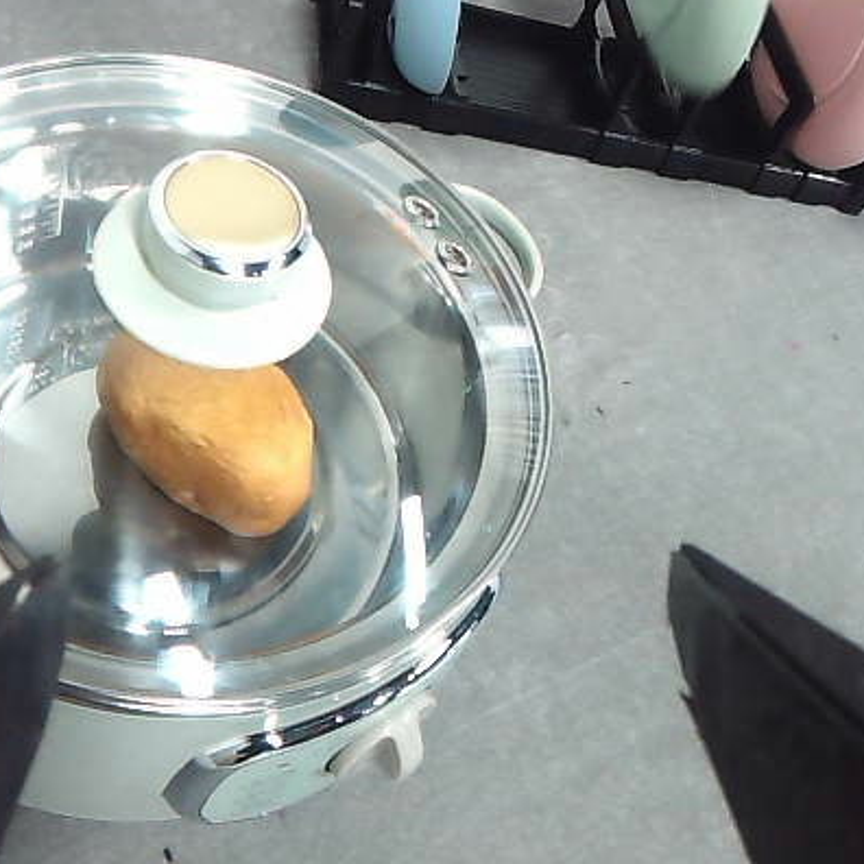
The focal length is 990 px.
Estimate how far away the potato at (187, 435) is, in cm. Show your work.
Real size ≈ 7.5 cm
Opposite edges: (109, 419), (312, 462)
Size in pixels = √((312 − 109)² + (462 − 419)²) = 208 px
Depth = focal length × real size / size in pixels = 990 × 7.5 / 208 = 35.7 cm
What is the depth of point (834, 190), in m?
0.705
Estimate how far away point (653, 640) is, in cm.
46.9
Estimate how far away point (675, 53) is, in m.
0.590
